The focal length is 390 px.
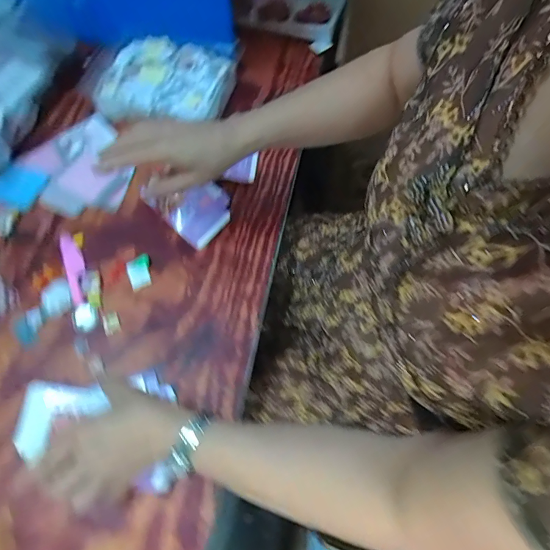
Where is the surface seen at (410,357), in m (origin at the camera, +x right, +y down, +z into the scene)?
(0.082, 0.050, 0.236)

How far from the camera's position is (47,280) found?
50.7 centimetres

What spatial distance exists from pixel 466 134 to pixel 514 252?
0.302 feet

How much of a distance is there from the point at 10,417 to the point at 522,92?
0.542 metres

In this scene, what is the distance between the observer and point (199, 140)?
1.372 ft

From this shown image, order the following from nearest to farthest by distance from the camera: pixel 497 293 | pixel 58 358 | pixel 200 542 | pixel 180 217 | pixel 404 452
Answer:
pixel 497 293 < pixel 404 452 < pixel 200 542 < pixel 58 358 < pixel 180 217

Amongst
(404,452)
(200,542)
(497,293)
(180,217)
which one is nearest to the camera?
(497,293)

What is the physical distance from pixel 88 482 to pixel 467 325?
1.117ft

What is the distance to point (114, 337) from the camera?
46.7 cm

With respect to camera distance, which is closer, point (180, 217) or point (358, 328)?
point (358, 328)

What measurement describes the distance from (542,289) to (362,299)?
0.223 m

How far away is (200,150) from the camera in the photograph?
0.406 meters

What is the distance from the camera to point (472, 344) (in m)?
0.194

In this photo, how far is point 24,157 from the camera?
1.940ft

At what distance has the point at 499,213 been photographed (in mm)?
196

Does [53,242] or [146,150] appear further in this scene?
[53,242]

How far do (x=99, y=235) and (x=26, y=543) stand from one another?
1.214ft

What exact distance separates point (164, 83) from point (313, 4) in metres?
0.263

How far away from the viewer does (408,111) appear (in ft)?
0.956

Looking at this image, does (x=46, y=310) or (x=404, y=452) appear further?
(x=46, y=310)

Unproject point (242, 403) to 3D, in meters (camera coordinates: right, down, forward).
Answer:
(-0.037, 0.145, 0.441)

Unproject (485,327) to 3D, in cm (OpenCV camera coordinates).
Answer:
(10.5, 2.6, 19.5)

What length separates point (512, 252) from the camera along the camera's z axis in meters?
0.184
